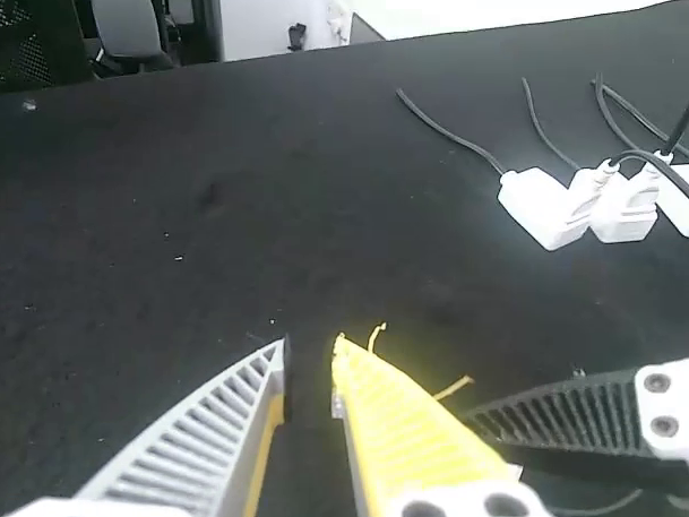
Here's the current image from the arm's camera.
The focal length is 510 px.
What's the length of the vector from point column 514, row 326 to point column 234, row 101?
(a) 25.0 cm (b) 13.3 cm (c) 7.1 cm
a
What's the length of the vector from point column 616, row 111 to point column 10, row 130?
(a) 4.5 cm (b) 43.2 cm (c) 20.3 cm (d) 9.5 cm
b
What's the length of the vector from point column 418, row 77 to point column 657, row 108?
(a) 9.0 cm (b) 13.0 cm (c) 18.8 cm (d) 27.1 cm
c
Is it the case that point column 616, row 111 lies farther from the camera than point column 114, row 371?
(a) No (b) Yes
b
